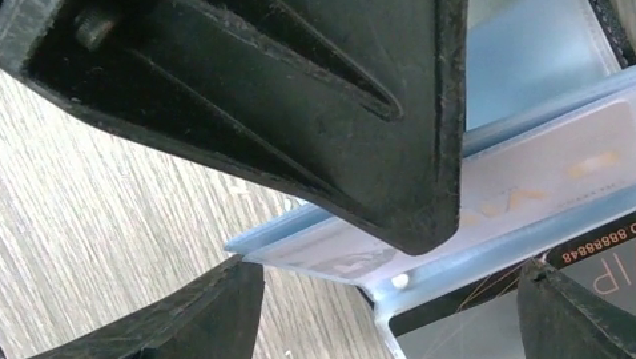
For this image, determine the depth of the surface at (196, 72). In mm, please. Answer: 91 mm.
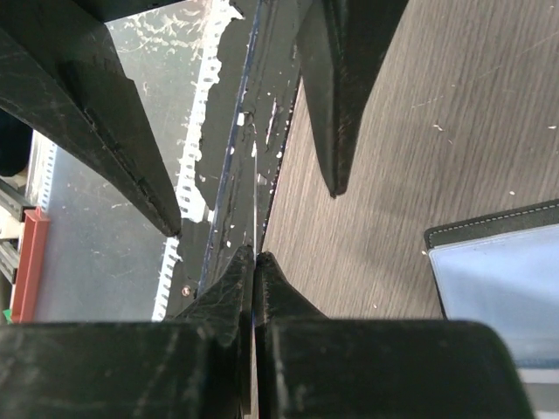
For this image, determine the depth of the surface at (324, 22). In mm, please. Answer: 96 mm.
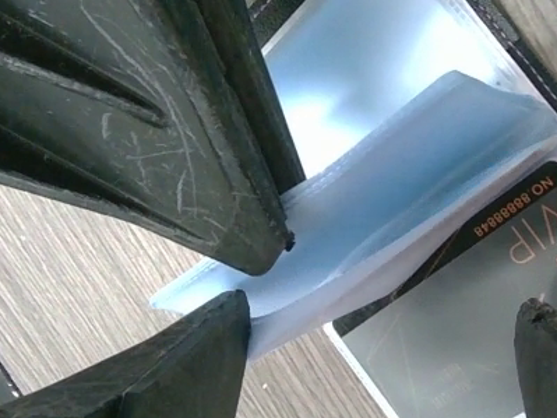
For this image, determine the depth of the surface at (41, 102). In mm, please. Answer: 118 mm.
